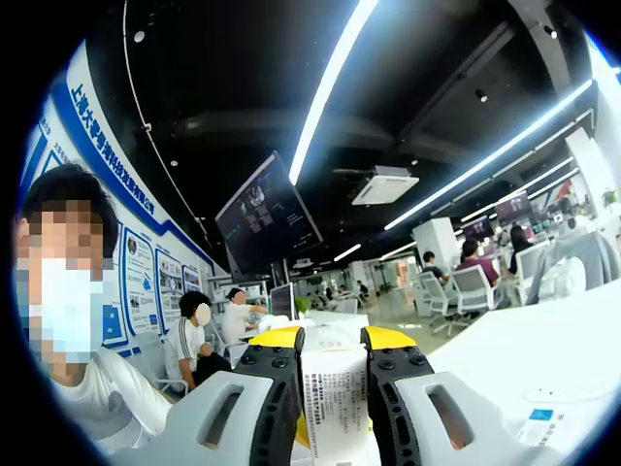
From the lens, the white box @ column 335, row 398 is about seven centimetres away.
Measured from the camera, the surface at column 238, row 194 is eighty-four centimetres away.
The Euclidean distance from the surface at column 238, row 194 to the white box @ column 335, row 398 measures ninety-one centimetres.
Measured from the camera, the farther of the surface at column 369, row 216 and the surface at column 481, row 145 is the surface at column 369, row 216.
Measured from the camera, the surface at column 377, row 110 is two hundred twelve centimetres away.
